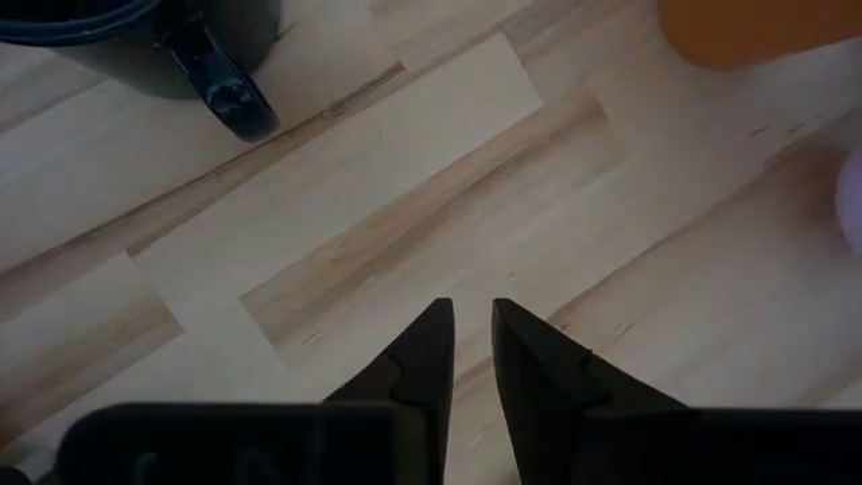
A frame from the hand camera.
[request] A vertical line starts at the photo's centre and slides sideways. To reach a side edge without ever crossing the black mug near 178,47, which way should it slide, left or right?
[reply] right
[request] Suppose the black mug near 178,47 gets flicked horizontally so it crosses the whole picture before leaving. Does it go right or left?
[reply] right
